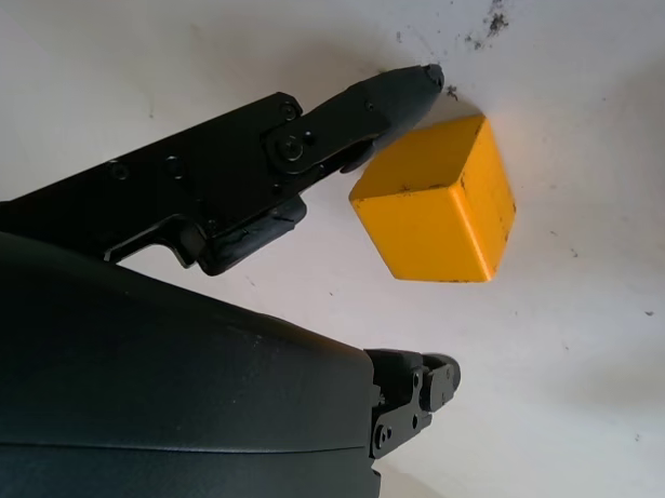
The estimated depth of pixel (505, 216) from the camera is 7.3 inches.
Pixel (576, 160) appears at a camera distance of 6.7 inches.
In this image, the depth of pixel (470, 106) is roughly 6.8 inches.
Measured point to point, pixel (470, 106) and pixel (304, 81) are 3.0 inches apart.
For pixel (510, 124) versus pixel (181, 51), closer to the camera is pixel (510, 124).
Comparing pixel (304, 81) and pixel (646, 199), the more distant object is pixel (304, 81).
